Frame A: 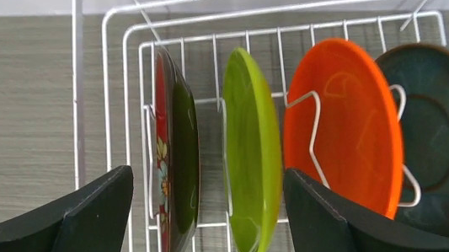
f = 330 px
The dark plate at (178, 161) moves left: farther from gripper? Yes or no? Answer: Yes.
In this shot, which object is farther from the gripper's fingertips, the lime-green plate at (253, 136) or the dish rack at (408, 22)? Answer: The dish rack.
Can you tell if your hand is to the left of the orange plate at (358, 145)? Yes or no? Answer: Yes.
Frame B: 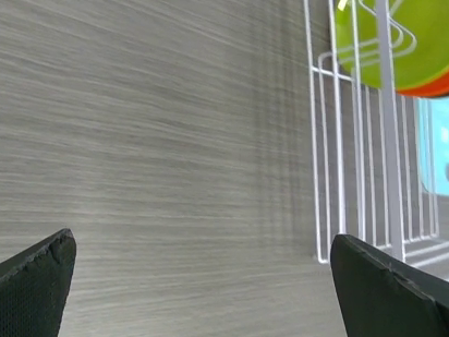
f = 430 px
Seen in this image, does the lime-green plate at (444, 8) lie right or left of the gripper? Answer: Right.
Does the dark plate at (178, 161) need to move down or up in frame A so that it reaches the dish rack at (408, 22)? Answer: Up.
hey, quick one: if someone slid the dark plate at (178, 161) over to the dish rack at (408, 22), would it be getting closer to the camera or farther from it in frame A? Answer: Farther.
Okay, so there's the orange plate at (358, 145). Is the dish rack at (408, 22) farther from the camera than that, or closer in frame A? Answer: Farther.
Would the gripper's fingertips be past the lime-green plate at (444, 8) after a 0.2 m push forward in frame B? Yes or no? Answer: No.
